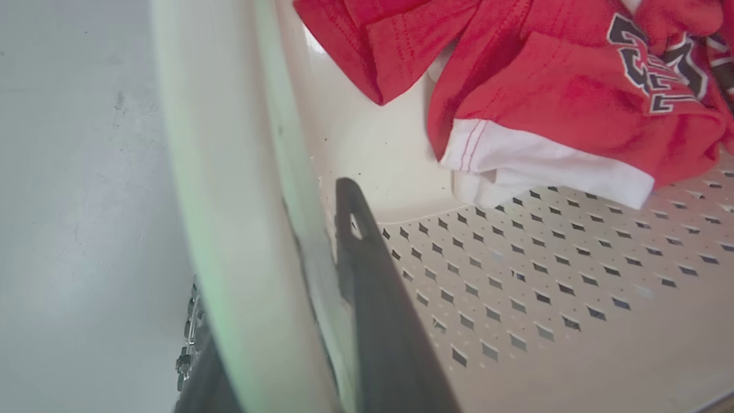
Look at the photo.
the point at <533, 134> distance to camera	219 millimeters
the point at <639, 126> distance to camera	209 millimeters
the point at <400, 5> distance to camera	209 millimeters
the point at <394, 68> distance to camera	214 millimeters
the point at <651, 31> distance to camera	185 millimeters
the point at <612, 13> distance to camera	186 millimeters
